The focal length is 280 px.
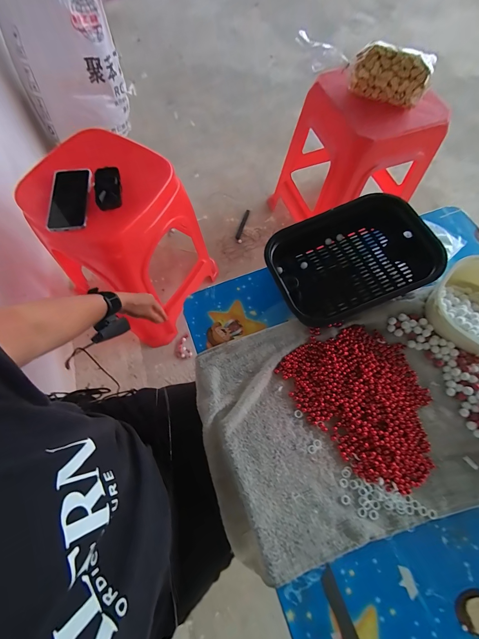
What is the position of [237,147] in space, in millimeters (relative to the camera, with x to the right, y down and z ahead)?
(-9, -839, 1385)

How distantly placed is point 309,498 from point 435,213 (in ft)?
1.955

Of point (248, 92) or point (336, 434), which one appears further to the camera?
point (248, 92)

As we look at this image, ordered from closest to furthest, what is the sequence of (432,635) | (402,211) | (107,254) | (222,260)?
1. (432,635)
2. (402,211)
3. (107,254)
4. (222,260)

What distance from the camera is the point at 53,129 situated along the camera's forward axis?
3.812 ft

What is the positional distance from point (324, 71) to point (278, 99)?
72.1 cm

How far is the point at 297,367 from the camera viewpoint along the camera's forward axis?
1.501 ft

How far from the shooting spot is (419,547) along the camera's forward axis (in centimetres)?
37.9

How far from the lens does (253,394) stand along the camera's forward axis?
17.45 inches

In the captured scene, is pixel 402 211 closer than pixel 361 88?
Yes

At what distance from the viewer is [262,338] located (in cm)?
48.2

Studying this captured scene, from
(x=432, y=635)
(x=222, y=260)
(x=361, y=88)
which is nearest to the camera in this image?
(x=432, y=635)

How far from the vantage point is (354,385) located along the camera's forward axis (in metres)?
0.438

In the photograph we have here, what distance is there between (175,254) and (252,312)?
30.65 inches

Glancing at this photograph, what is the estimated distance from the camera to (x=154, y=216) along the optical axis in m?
0.652

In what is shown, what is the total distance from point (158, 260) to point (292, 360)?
91.0 cm

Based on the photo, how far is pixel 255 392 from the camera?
0.445 m

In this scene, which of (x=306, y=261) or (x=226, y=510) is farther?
(x=306, y=261)

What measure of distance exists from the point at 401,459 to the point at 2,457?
459 mm

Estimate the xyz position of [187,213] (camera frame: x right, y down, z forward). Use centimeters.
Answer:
(-13.9, -28.3, 76.2)

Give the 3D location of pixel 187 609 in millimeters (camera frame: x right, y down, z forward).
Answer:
(-81, 450, 441)

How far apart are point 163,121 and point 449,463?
181.4cm

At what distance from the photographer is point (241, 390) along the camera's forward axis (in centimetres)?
45.1
